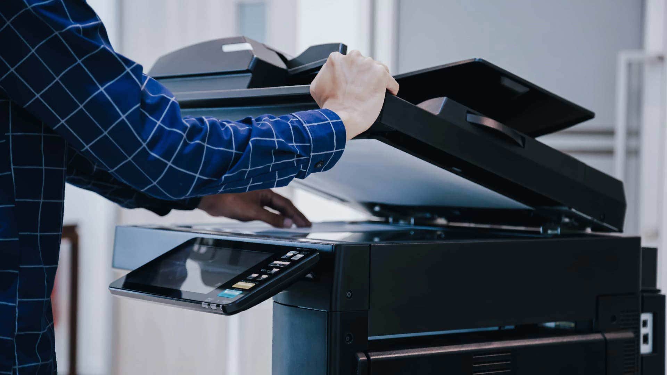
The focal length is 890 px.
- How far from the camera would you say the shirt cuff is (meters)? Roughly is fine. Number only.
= 1.2
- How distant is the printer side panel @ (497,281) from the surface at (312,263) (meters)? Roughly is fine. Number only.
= 0.3
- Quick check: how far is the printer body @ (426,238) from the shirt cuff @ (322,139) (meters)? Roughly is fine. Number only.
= 0.3
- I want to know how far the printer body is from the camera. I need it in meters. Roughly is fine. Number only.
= 1.4
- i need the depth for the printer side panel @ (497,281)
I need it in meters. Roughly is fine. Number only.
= 1.3
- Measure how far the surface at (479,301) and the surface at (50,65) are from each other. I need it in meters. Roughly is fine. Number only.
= 0.7
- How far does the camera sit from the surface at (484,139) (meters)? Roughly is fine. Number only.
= 1.3
